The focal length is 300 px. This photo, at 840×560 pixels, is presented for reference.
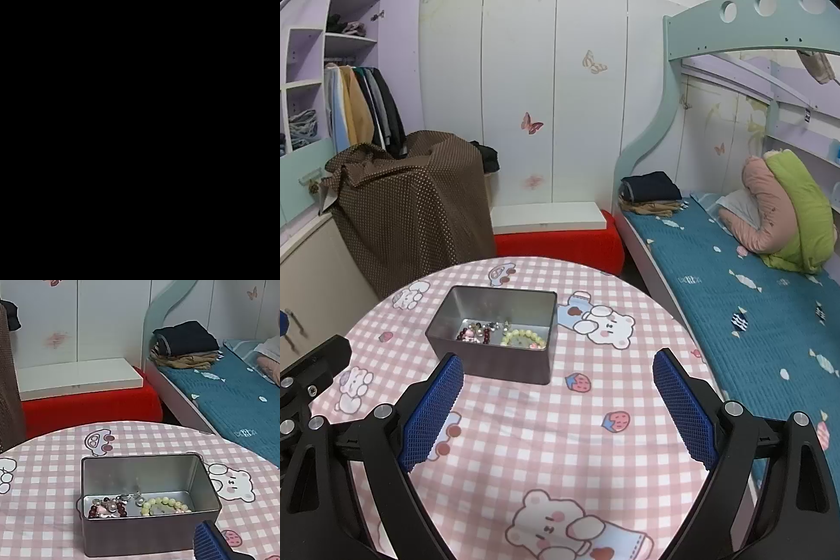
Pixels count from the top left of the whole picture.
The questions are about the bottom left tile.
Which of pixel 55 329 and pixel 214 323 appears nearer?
pixel 55 329

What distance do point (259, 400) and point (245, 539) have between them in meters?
1.09

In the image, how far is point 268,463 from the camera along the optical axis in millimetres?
471

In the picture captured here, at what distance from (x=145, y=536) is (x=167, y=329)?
56.16 inches

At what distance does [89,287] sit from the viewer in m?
1.44

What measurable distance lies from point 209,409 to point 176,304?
0.75 m

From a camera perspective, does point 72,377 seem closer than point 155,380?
Yes

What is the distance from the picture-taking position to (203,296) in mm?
1657

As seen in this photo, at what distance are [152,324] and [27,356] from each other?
717 mm

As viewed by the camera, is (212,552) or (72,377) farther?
(72,377)

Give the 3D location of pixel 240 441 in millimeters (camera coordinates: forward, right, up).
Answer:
(1023, 360, -72)

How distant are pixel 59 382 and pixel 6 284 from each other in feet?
1.91

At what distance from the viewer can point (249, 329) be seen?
1868mm

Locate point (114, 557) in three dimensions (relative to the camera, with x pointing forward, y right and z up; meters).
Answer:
(0.305, -0.025, -0.151)

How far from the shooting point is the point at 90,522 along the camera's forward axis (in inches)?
10.53

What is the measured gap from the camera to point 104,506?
360mm

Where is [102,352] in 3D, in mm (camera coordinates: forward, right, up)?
(1655, -204, 388)

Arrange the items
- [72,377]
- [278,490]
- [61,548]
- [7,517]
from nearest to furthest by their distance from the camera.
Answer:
[61,548] < [7,517] < [278,490] < [72,377]

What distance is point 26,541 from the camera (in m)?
0.31

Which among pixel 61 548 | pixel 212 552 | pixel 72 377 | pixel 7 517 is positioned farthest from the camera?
pixel 72 377

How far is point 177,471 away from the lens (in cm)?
37.5

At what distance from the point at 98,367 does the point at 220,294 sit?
883 millimetres

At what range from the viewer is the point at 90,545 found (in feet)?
0.95
